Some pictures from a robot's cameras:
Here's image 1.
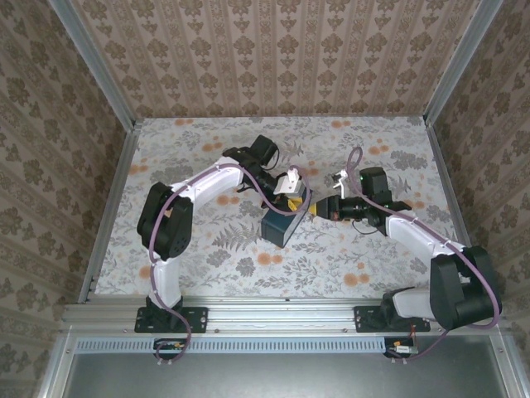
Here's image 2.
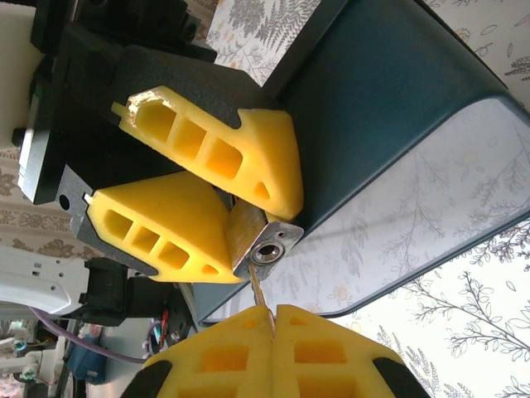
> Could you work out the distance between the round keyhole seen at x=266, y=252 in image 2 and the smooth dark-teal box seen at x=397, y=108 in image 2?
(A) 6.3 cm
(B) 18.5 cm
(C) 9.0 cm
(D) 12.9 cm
(A) 6.3 cm
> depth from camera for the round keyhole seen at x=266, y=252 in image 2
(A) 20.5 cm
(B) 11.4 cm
(B) 11.4 cm
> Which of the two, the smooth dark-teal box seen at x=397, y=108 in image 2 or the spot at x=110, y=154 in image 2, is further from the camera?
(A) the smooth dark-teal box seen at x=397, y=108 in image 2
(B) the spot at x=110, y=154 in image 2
(B) the spot at x=110, y=154 in image 2
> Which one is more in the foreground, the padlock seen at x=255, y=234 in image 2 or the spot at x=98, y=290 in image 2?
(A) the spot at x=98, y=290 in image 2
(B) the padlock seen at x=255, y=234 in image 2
(B) the padlock seen at x=255, y=234 in image 2
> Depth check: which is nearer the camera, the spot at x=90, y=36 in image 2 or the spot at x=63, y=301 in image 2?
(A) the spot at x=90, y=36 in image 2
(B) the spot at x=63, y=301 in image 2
(A) the spot at x=90, y=36 in image 2
